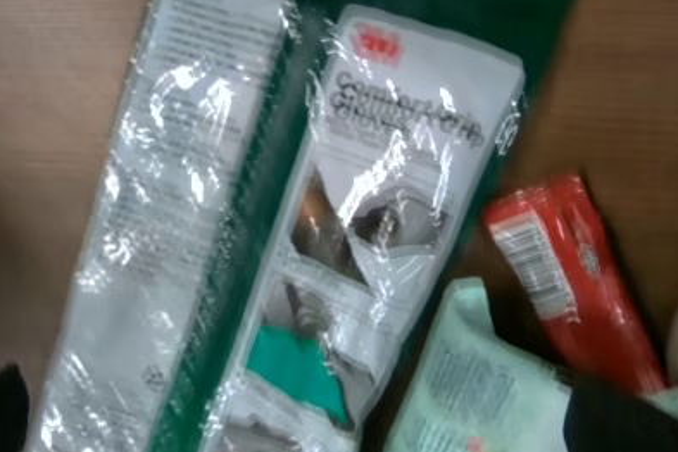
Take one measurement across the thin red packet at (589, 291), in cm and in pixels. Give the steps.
Real size ≈ 2.9 cm
Edges: (538, 317), (620, 276)
Size in the image = √((620 - 538)² + (317 - 276)²) = 92 px
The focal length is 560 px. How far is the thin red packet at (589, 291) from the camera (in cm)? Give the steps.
Depth = focal length · real size / size in the image = 560 · 2.9 / 92 = 17.7 cm
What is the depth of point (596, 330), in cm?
18.1
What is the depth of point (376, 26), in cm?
18.2
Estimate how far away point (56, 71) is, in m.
0.22
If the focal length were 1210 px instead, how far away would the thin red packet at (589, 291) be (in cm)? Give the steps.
Depth = focal length · real size / size in the image = 1210 · 2.9 / 92 = 38.1 cm
